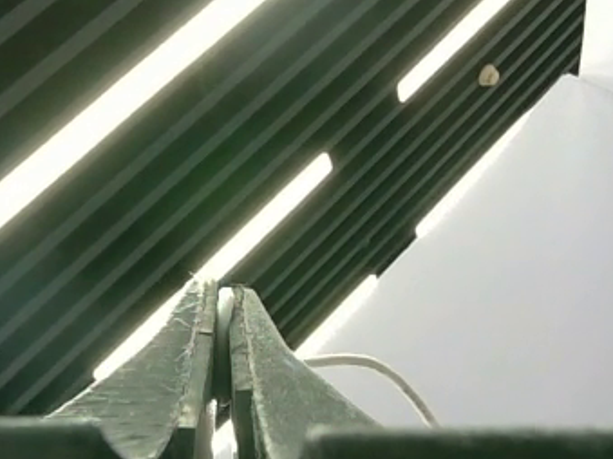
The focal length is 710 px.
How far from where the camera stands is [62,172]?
1.737 metres

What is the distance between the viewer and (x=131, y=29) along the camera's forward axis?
173.9cm

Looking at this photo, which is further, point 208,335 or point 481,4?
point 481,4

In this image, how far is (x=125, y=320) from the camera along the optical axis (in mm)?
2240

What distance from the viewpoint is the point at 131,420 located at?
7.5cm

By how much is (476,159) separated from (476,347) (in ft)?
8.918

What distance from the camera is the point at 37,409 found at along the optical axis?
2136 millimetres

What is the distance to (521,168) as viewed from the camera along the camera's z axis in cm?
82.9

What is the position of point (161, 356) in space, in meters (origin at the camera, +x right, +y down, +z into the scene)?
(-0.020, 0.018, 0.098)

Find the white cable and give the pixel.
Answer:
[355,358]

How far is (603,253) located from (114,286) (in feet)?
5.418

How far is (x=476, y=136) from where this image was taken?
3.258 metres

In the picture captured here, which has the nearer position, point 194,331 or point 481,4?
point 194,331

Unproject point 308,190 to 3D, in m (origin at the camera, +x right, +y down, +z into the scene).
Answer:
(0.002, -0.140, 2.559)

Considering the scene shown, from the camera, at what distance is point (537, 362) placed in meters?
0.721

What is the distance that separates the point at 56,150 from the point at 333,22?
100.6 centimetres

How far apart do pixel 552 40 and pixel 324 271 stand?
5.034 feet

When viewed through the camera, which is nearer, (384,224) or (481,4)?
(481,4)
